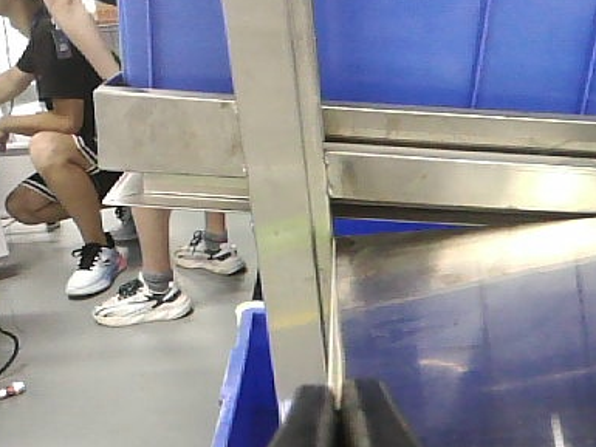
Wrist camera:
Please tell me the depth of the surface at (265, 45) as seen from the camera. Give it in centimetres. 60.5 cm or so.
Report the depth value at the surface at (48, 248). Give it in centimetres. Around 280.3 cm.
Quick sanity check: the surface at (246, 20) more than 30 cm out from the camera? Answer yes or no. Yes
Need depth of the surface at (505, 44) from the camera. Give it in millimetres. Somewhere near 670 mm.
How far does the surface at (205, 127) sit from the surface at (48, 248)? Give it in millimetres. Roughly 2298 mm in a straight line.
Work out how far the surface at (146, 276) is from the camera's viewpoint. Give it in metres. I'd say 2.291 m.
